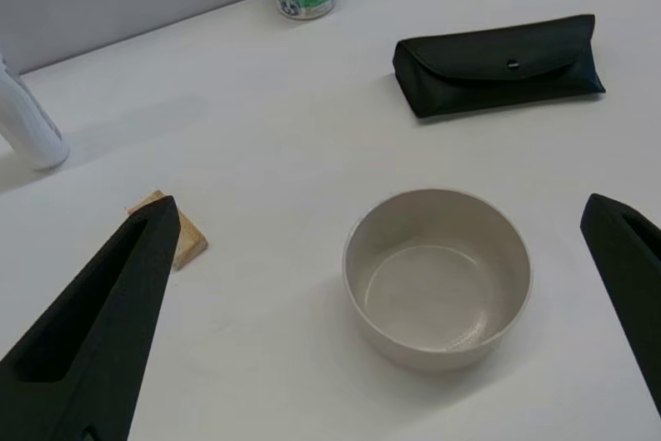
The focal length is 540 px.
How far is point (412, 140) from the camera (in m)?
0.45
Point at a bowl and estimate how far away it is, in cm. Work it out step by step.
Pixel: (437, 266)
Edge pixels: (355, 305), (526, 248)
Span in pixels = sqrt((526 - 355)^2 + (305 - 248)^2) = 180 px
Physical span ≈ 11.8 cm
Depth = focal length * physical span / span in pixels = 540 * 11.8 / 180 = 35.4 cm
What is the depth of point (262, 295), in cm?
38.0
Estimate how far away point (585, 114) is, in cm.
45.3
